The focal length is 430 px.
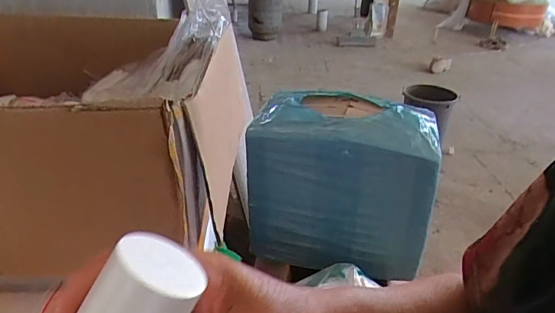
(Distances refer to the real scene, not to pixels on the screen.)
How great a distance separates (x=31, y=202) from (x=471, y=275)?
39.3 centimetres

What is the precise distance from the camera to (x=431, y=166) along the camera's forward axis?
34.92 inches

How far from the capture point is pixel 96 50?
0.732m

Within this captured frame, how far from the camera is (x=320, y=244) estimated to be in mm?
1043

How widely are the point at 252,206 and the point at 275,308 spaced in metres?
0.813

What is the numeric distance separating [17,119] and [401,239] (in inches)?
33.41

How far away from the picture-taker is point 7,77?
0.806m

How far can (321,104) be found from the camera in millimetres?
1048

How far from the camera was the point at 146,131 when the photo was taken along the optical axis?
0.364 metres

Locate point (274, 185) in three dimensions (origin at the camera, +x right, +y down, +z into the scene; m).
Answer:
(-0.006, 0.066, 0.983)

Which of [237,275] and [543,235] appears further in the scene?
[543,235]

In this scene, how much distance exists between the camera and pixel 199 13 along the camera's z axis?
19.23 inches

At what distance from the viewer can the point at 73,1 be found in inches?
34.14

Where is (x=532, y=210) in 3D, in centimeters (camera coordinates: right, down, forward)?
(16.4, 3.5, 27.6)

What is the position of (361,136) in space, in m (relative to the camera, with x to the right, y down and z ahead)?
(0.176, -0.041, 0.899)

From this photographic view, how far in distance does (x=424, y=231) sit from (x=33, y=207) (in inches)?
32.29

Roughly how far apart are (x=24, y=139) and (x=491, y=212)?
191.5 centimetres

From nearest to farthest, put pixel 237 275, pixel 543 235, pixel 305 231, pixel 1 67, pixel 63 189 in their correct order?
pixel 237 275
pixel 543 235
pixel 63 189
pixel 1 67
pixel 305 231

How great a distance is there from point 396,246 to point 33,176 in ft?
2.679

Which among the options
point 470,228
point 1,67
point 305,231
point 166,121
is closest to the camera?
point 166,121

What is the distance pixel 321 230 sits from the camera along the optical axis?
1.023m

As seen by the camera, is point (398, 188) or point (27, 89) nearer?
point (27, 89)

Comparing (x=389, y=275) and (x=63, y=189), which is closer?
(x=63, y=189)
